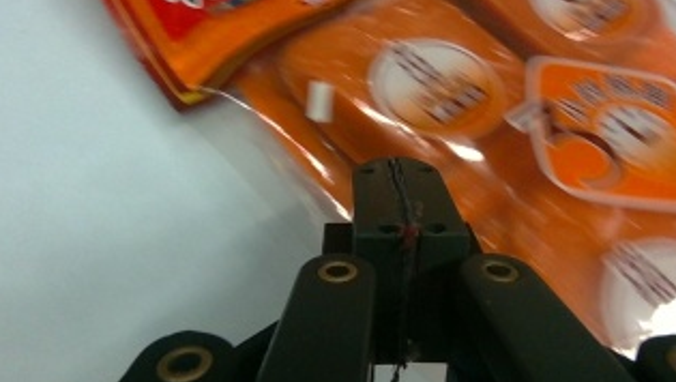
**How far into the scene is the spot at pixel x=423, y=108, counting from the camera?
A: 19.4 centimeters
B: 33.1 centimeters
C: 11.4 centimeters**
C: 11.4 centimeters

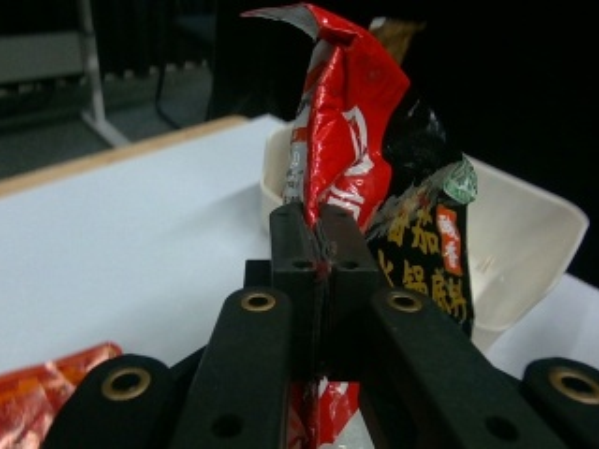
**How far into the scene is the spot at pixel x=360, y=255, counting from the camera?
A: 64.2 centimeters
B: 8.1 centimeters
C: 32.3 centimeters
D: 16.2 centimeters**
B: 8.1 centimeters

